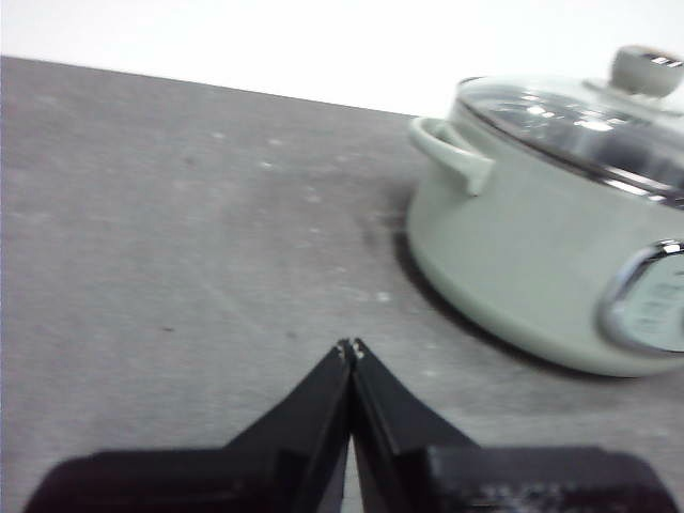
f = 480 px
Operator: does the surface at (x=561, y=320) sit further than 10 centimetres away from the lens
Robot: Yes.
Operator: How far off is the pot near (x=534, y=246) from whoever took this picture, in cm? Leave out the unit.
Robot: 28.9
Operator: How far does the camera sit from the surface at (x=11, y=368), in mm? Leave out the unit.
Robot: 246
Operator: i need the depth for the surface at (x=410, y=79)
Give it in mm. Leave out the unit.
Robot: 802
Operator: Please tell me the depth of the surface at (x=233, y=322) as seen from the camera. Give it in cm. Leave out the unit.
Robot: 31.0
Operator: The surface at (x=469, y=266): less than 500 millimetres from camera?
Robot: Yes.
